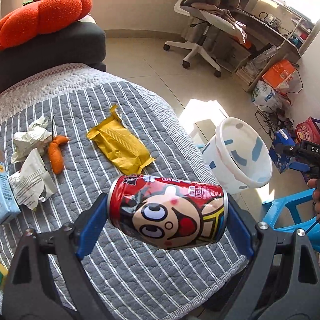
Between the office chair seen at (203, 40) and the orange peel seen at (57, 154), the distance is 1384 millimetres.
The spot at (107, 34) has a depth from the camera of 973 millimetres.
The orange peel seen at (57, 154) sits 206 millimetres from the camera.
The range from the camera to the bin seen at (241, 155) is 418 millimetres.
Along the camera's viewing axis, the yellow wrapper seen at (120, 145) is 249 millimetres out.
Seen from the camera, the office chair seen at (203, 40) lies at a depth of 962 millimetres.
